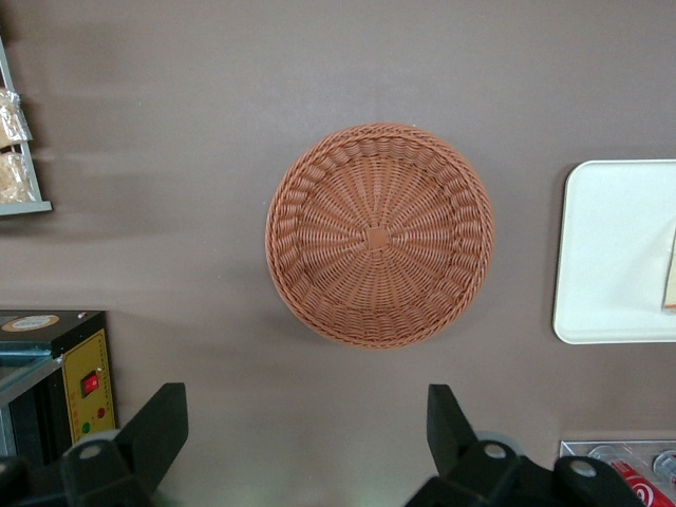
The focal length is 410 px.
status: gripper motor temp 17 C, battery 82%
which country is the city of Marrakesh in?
Marrakesh is in Morocco.
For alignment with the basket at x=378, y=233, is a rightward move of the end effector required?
Yes
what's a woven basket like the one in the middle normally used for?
It's normally used for holding or serving things like bread or fruit.
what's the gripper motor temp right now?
The gripper motor is at 17 C.
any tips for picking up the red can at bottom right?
Grip it gently around the sides so it doesn't dent, and keep it steady.
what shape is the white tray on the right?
It looks rectangular with rounded corners.
